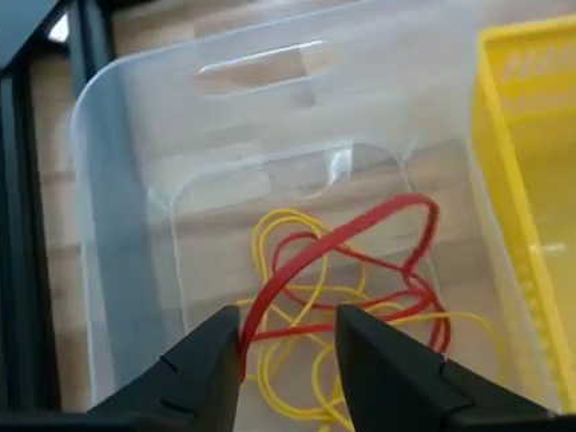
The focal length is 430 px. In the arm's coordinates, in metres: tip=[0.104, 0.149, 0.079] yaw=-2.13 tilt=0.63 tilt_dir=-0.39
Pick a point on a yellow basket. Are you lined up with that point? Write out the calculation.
Yellow basket: pixel (575, 79)
Spot straight below the gripper: (299, 339)
Error right in the image: about 0.123 m
Error up in the image: about 0.107 m
Image right, in the arm's axes = (cos(yaw), sin(yaw)) = (cos(-2.13), sin(-2.13)) = (-0.531, -0.848)
Image up, in the arm's axes = (-sin(yaw), cos(yaw)) = (0.848, -0.531)
Move = error right * image right + error up * image up = 0.123 * (-0.531, -0.848) + 0.107 * (0.848, -0.531) = (0.025, -0.161) m
New position = tip + move = (0.104, 0.149) + (0.025, -0.161) = (0.129, -0.012) m
Distance to move = sqrt(0.025^2 + (-0.161)^2) = 0.163 m
Lined up (within 0.02 m)? 0.163 >= 0.02, so no
